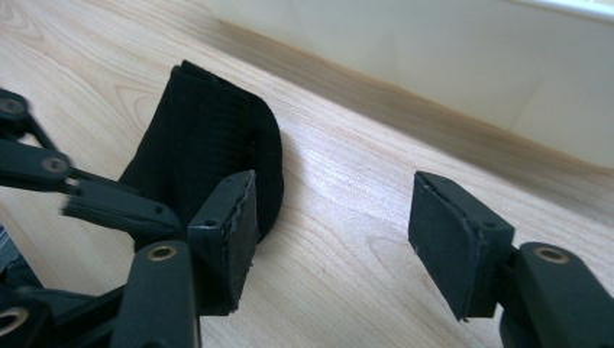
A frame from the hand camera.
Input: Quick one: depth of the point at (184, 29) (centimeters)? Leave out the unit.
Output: 24.9
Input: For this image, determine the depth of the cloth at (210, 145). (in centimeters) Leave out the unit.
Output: 15.5
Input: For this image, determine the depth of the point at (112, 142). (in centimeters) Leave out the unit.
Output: 22.3
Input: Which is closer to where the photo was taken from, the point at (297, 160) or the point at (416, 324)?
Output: point at (416, 324)
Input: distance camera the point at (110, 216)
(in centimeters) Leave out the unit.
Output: 12.7
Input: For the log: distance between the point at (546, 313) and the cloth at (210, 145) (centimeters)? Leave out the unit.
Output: 14.0
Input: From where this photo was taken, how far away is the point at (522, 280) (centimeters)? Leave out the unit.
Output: 6.2
